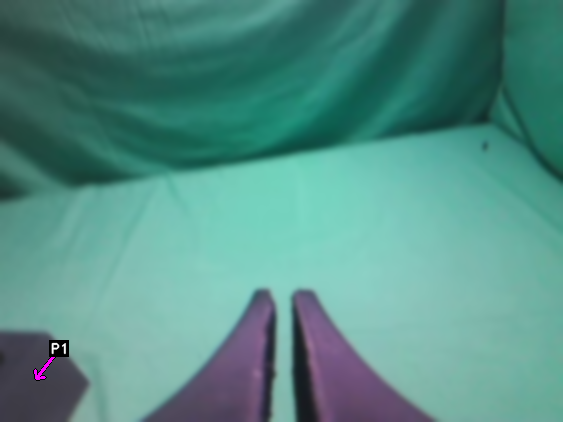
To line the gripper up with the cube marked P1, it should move 8 inches to the left and 8 inches down.
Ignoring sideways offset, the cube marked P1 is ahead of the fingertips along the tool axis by 6 inches.
